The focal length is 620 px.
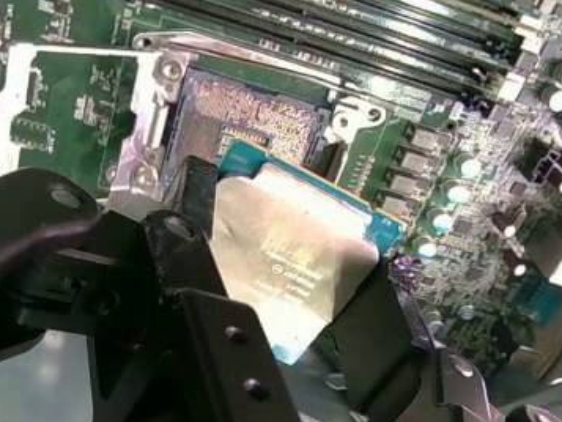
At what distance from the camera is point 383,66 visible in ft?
0.818

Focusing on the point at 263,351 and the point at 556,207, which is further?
the point at 556,207

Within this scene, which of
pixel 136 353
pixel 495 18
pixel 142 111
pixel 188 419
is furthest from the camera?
pixel 142 111

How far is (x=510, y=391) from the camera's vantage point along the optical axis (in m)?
0.301

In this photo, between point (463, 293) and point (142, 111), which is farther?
point (463, 293)

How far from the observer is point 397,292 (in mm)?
138

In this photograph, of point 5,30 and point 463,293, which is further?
point 463,293

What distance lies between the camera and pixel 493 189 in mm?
277

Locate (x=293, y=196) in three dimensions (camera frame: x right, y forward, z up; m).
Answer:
(0.003, 0.144, 0.003)

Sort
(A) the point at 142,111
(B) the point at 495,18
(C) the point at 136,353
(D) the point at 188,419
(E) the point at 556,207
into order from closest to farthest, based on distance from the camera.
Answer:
(D) the point at 188,419, (C) the point at 136,353, (B) the point at 495,18, (A) the point at 142,111, (E) the point at 556,207

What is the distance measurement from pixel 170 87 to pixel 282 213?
0.121 m

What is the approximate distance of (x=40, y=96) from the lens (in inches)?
9.76

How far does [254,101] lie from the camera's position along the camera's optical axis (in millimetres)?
251

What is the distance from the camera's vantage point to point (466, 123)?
0.865 ft

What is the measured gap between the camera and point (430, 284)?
298 millimetres

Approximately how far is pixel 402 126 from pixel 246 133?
64 mm

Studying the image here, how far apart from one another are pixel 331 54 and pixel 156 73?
6.7 cm

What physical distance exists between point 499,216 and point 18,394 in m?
0.213

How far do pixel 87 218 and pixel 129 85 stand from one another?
0.157 meters

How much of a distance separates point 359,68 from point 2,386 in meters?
0.183

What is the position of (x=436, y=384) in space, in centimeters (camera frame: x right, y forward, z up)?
(2.8, 11.2, -3.2)

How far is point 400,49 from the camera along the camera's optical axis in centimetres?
24.6

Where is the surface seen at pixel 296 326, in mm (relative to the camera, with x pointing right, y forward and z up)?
(4, 149, -28)
